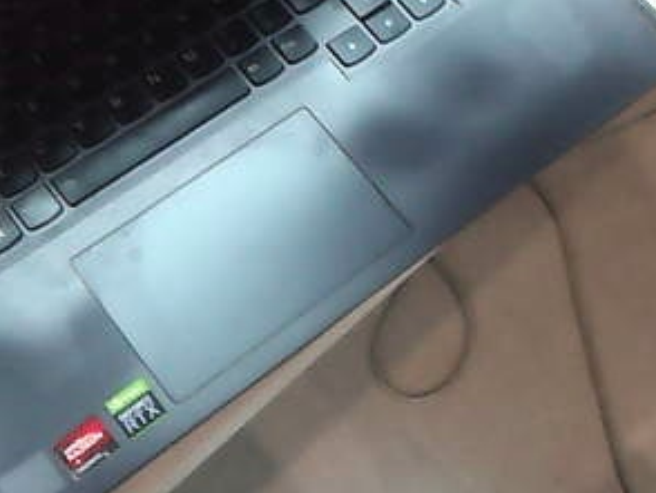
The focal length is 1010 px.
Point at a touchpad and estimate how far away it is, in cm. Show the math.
Pixel: (239, 250)
Edge pixels: (122, 334), (354, 168)
Apparent size = √((354 − 122)² + (334 − 168)²) = 285 px
Physical size ≈ 11.9 cm
Depth = focal length × physical size / apparent size = 1010 × 11.9 / 285 = 42.2 cm
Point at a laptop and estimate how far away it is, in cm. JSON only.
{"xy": [121, 43], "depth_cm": 45.3}
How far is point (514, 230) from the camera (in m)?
1.290
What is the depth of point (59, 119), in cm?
43.7
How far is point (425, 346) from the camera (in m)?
1.227
